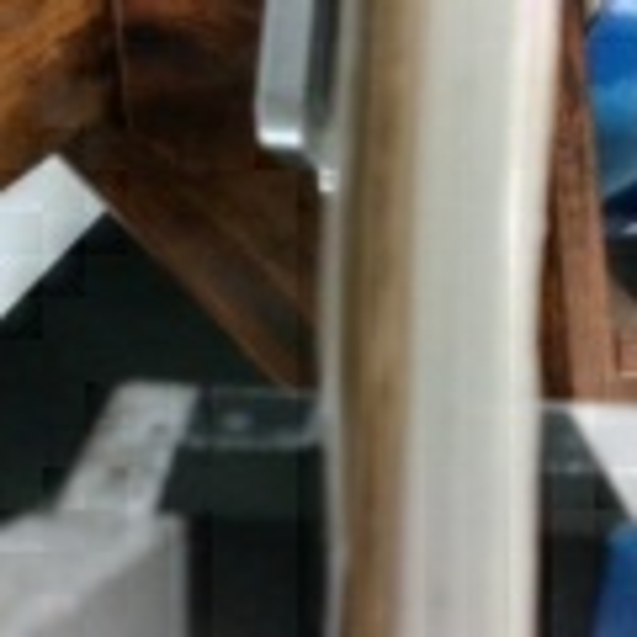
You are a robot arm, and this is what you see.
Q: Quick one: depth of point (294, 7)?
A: Point (294, 7) is at a depth of 7 cm.
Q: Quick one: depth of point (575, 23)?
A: Point (575, 23) is at a depth of 23 cm.
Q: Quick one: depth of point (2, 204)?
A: Point (2, 204) is at a depth of 40 cm.
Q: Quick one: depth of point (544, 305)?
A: Point (544, 305) is at a depth of 22 cm.
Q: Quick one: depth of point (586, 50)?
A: Point (586, 50) is at a depth of 25 cm.
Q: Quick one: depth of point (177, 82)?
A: Point (177, 82) is at a depth of 33 cm.
